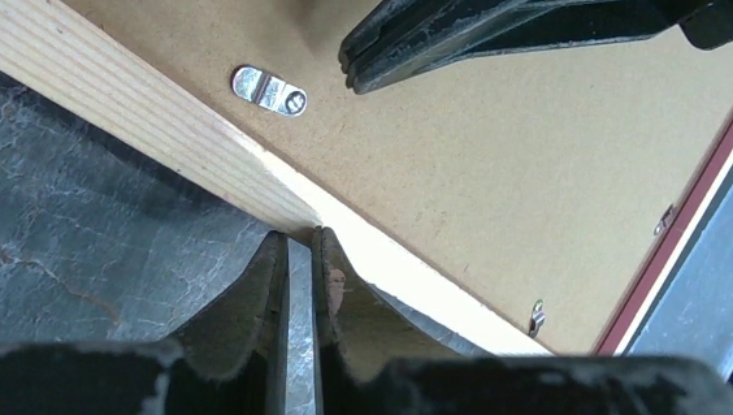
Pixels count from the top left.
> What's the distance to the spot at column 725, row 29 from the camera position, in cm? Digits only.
13.4
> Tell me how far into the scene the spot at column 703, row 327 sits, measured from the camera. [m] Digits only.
0.587
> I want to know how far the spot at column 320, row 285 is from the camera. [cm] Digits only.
10.3
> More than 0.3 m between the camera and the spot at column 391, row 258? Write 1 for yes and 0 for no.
0
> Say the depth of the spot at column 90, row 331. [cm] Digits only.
13.6
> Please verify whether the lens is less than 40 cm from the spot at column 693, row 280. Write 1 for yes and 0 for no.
0
